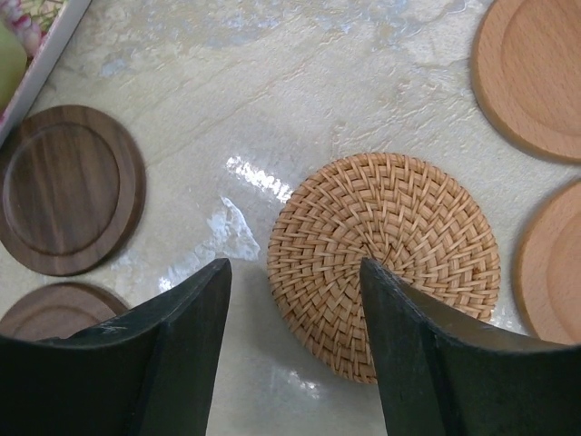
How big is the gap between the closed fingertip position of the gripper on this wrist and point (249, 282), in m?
0.03

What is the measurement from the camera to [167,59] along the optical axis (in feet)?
0.60

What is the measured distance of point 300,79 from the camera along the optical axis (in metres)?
0.17

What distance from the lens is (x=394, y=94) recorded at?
16.3cm

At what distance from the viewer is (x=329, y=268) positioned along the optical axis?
0.16 m

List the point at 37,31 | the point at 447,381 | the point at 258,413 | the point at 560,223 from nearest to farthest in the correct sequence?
the point at 447,381 < the point at 560,223 < the point at 258,413 < the point at 37,31

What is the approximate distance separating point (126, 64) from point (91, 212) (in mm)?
80

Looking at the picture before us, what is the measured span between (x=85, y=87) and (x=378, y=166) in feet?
0.53

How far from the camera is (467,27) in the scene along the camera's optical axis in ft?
0.52

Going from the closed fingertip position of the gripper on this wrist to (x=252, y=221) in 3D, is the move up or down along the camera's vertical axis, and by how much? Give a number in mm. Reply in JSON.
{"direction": "up", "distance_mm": 19}

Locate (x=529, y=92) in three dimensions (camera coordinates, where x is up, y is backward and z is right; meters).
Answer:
(0.055, -0.148, 0.097)

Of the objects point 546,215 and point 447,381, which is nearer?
point 447,381

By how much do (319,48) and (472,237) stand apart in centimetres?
11.2

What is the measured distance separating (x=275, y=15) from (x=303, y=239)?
4.40 inches

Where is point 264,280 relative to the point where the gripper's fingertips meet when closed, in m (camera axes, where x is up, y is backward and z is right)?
(-0.009, -0.019, -0.014)

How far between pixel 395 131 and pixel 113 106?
0.15 metres

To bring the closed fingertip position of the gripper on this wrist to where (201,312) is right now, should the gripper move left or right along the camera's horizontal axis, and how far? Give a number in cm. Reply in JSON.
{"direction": "left", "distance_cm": 2.7}

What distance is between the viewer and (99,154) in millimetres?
181

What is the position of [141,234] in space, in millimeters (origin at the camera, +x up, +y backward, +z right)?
(-6, -181, -80)

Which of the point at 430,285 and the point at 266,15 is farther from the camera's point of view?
the point at 266,15

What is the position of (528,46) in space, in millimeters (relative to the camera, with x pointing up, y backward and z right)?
(75, -149, 98)

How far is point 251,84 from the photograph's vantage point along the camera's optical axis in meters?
0.17

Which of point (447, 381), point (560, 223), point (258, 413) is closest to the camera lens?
point (447, 381)

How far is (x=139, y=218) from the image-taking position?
18.1 centimetres

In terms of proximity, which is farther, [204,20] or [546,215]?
[204,20]

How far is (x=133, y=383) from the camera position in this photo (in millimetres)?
63

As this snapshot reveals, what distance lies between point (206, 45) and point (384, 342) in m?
0.16
